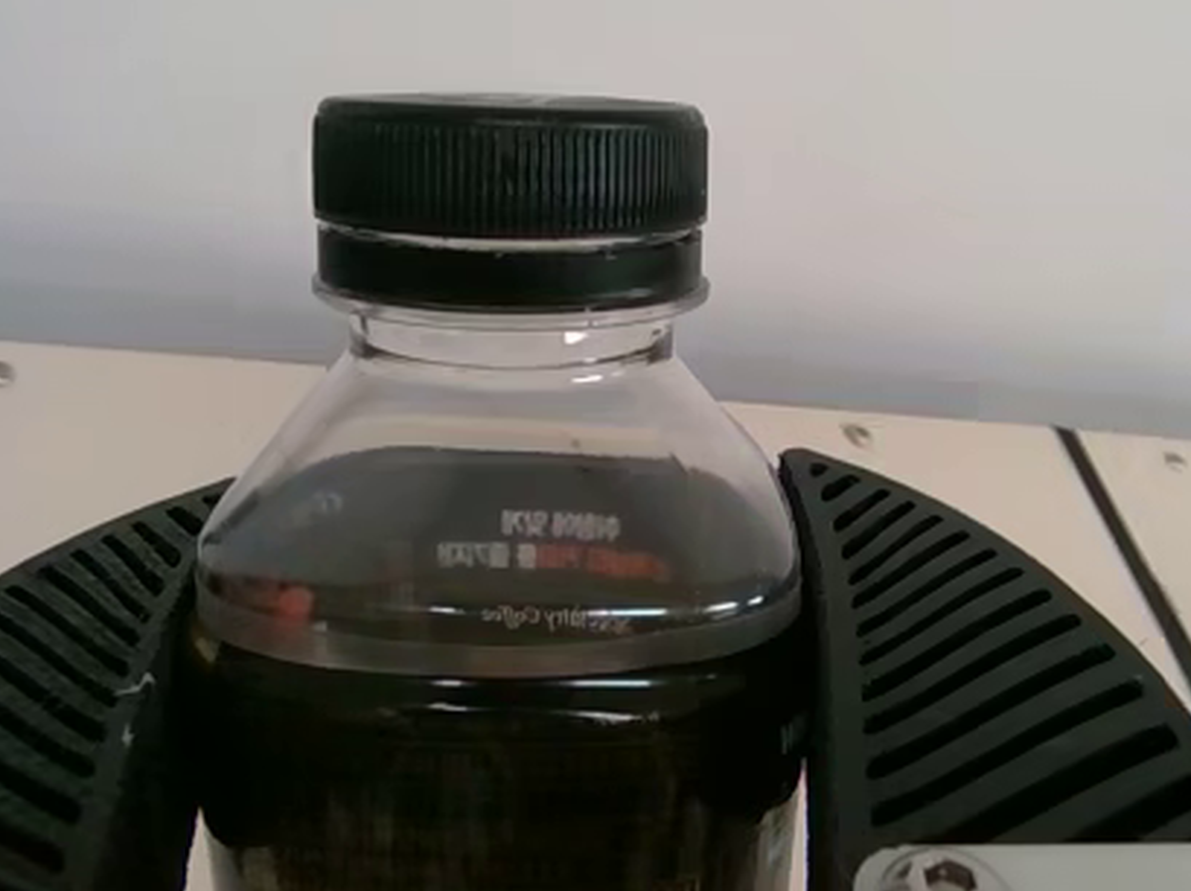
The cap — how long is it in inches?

1.4in.

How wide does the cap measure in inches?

0.7in.

